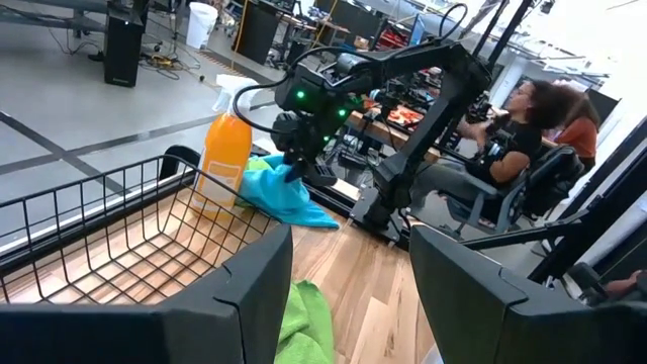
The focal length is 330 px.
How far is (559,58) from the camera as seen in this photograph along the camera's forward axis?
4361mm

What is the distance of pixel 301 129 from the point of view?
1.866 ft

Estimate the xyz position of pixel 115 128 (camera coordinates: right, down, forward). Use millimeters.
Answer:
(-1561, -416, 2416)

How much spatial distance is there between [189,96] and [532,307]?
3.879m

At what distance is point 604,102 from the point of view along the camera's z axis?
4119 mm

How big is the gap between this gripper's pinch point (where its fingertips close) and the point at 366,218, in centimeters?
68.4

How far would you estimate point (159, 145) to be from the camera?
8.074 ft

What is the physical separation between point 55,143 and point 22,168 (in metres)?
0.325

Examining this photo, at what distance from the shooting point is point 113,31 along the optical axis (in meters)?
2.862

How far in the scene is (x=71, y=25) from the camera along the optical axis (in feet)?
10.466

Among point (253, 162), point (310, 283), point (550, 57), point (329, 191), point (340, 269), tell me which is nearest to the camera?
point (310, 283)

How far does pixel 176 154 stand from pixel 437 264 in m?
0.693

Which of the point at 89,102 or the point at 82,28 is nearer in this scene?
the point at 89,102

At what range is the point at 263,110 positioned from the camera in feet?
12.891

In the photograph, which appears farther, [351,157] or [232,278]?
[351,157]

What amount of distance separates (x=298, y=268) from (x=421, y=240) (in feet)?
1.669

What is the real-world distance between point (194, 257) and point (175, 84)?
3.660 metres

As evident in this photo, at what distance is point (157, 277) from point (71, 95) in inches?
114.14

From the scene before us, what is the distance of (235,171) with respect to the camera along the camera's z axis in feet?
1.822

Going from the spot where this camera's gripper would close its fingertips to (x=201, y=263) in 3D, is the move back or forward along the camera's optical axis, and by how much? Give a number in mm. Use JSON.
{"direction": "forward", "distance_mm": 394}

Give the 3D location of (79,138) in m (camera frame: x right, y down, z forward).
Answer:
(-1.643, -0.312, 2.162)

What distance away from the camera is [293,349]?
0.396m

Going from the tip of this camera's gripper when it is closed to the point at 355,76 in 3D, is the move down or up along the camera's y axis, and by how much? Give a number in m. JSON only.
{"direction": "up", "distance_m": 0.196}

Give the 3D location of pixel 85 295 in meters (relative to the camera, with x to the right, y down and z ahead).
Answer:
(-0.291, 0.134, 0.392)

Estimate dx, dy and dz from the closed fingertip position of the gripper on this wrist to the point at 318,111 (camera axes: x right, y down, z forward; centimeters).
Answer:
(-2.1, -14.2, 44.3)

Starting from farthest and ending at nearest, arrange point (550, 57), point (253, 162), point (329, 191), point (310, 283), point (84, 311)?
1. point (550, 57)
2. point (329, 191)
3. point (253, 162)
4. point (310, 283)
5. point (84, 311)

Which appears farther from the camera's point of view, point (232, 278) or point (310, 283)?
point (310, 283)
